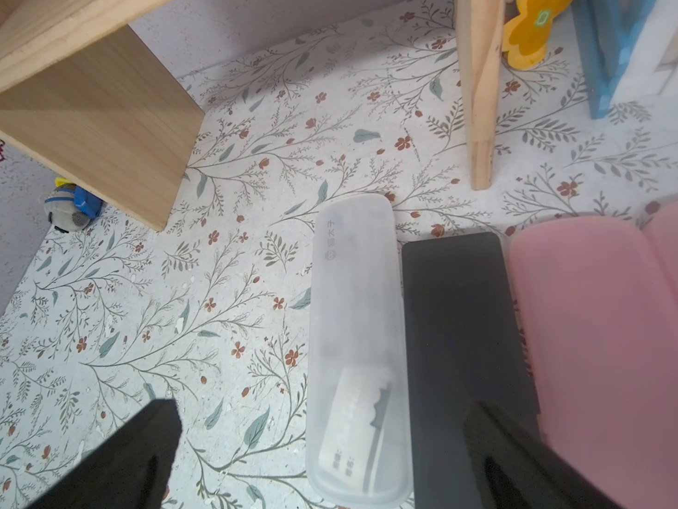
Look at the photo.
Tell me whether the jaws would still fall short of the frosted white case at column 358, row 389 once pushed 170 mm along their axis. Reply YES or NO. NO
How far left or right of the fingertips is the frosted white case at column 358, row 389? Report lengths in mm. 26 mm right
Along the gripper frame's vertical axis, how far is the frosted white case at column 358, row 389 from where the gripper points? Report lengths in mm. 110 mm down
